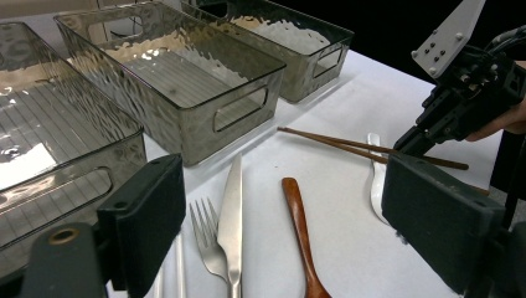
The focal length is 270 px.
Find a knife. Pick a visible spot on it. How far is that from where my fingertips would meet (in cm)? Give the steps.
Where the fingertips would meet: at (285, 167), depth: about 11.4 cm
Knife: at (231, 216), depth: about 23.2 cm
Forward = object depth - fingertip depth = 23.2 - 11.4 = 11.8 cm
Right of the fingertips: about -3.7 cm
Down from the fingertips: about 5.0 cm
Total distance = sqrt(forward^2 + right^2 + down^2) = sqrt(11.8^2 + (-3.7)^2 + 5.0^2) = 13.3 cm
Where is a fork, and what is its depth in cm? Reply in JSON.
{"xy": [212, 252], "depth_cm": 21.8}
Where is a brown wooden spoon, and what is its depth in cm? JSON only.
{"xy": [298, 216], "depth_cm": 24.8}
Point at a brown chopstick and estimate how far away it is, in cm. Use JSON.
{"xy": [335, 142], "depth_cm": 34.3}
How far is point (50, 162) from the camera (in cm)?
26.1
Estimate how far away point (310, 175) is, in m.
0.301
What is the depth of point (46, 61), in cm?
31.6
